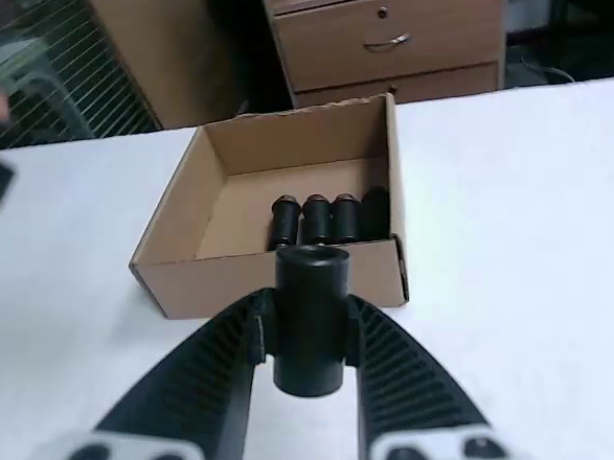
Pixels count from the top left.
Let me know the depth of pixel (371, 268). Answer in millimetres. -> 235 millimetres
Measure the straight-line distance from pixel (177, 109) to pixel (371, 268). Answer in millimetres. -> 845 millimetres
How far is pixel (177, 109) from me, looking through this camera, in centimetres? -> 97.8 centimetres
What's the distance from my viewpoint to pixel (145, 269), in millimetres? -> 258 millimetres
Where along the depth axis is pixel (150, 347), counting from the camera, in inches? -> 10.9 inches
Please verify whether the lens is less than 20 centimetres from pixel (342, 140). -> No
